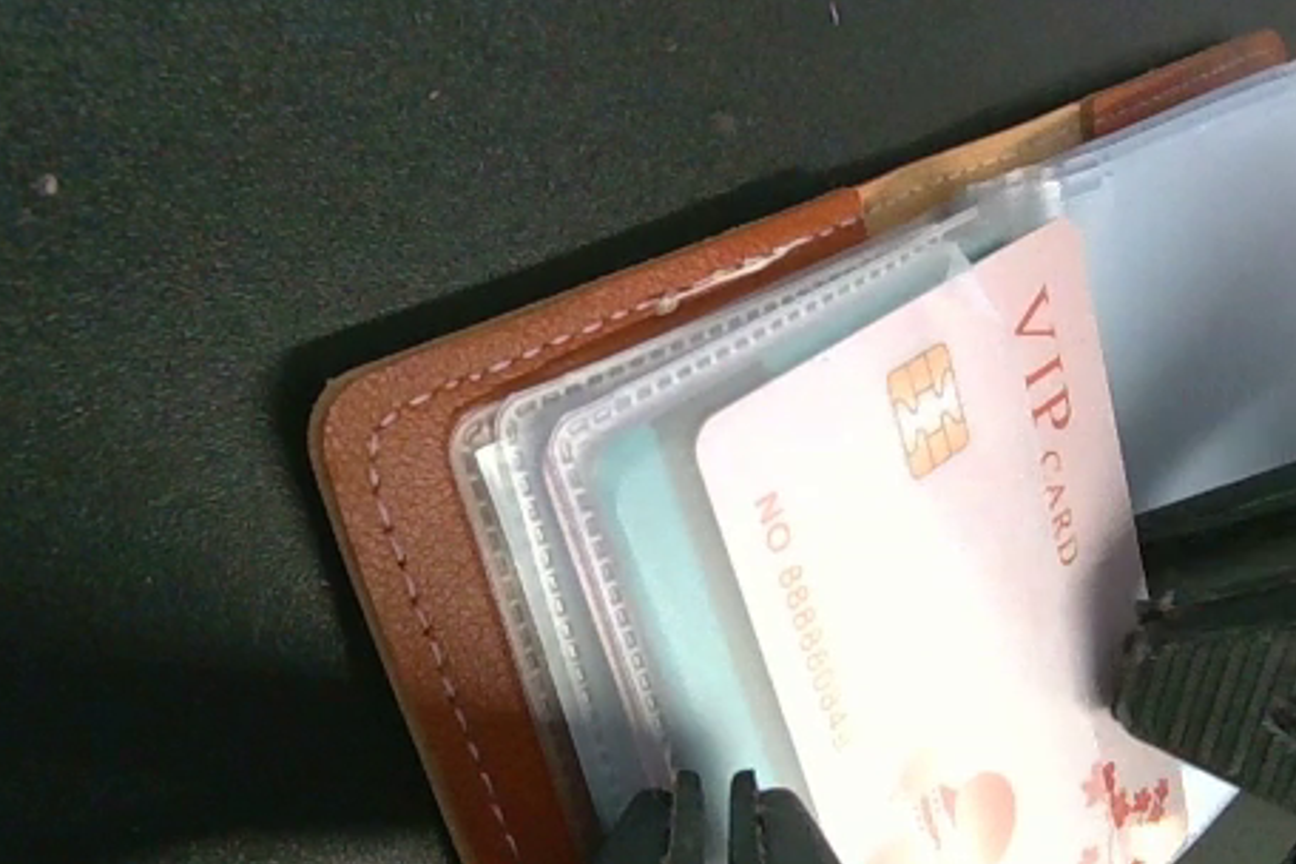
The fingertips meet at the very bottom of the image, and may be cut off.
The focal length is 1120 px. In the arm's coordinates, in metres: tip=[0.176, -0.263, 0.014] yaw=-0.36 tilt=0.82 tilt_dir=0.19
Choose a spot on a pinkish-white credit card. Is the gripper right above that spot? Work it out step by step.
Pinkish-white credit card: pixel (922, 510)
Where the gripper would land: (701, 840)
Error right in the picture ~ 0.025 m
Error up in the picture ~ 0.028 m
Picture right, in the arm's axes = (cos(yaw), sin(yaw)) = (cos(-0.36), sin(-0.36)) = (0.936, -0.352)
Picture up, in the arm's axes = (-sin(yaw), cos(yaw)) = (0.352, 0.936)
Move = error right * picture right + error up * picture up = 0.025 * (0.936, -0.352) + 0.028 * (0.352, 0.936) = (0.033, 0.017) m
Goal = tip + move = (0.176, -0.263) + (0.033, 0.017) = (0.209, -0.246) m
Length of the move = sqrt(0.033**2 + 0.017**2) = 0.037 m
Lined up (within 0.02 m)? 0.037 >= 0.02, so no
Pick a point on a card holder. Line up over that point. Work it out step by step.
Card holder: pixel (498, 757)
Where the gripper would land: (701, 840)
Error right in the picture ~ -0.018 m
Error up in the picture ~ 0.010 m
Picture right, in the arm's axes = (cos(yaw), sin(yaw)) = (cos(-0.36), sin(-0.36)) = (0.936, -0.352)
Picture up, in the arm's axes = (-sin(yaw), cos(yaw)) = (0.352, 0.936)
Move = error right * picture right + error up * picture up = -0.018 * (0.936, -0.352) + 0.010 * (0.352, 0.936) = (-0.013, 0.016) m
Goal = tip + move = (0.176, -0.263) + (-0.013, 0.016) = (0.163, -0.247) m
Length of the move = sqrt((-0.013)**2 + 0.016**2) = 0.021 m
Lined up before moving (within 0.02 m)? 0.021 >= 0.02, so no
